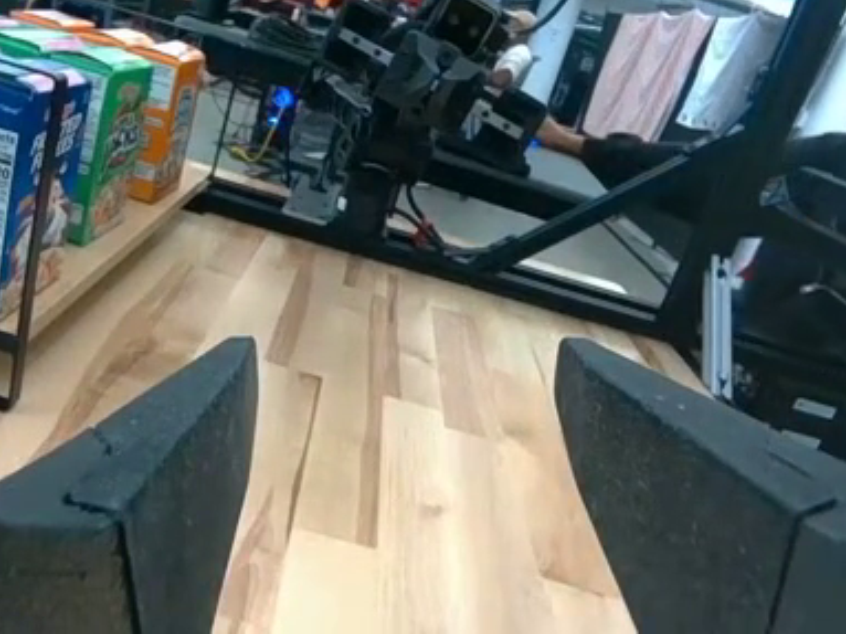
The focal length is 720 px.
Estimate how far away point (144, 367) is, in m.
0.453
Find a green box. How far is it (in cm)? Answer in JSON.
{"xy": [113, 69], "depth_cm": 45.2}
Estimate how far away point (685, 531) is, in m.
0.073
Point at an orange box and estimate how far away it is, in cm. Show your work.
Pixel: (177, 60)
Edges: (165, 195), (168, 43)
Apparent size = sqrt((168 - 165)**2 + (195 - 43)**2) = 152 px
True size ~ 12.8 cm
Distance from the camera = focal length * true size / apparent size = 720 * 12.8 / 152 = 60.6 cm
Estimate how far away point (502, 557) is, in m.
0.375
